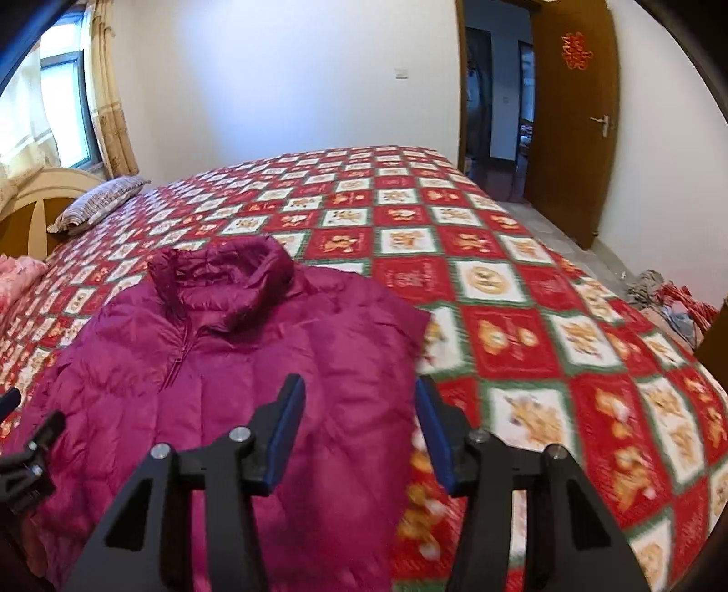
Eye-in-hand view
Q: Let me know the depth of the spot at (402,538). I need it in cm.
A: 12.9
Q: The spot at (285,303) or the spot at (462,134), farther from camera?
A: spot at (462,134)
Q: Please compute the straight-line distance between the spot at (256,252) and the spot at (462,134). I need it in cm.
A: 215.3
Q: Can you tell how far the spot at (210,355) is from the camera? I need it in cm.
A: 23.9
Q: Assess if the spot at (153,277) is at a larger distance from the camera than the spot at (364,496).
A: Yes.
Q: In this picture, how far from the camera is the spot at (256,252)? I need it in cm.
A: 31.5
Q: Report the point-to-point distance between the spot at (210,355) and the spot at (285,303). I need it in cm.
A: 9.1
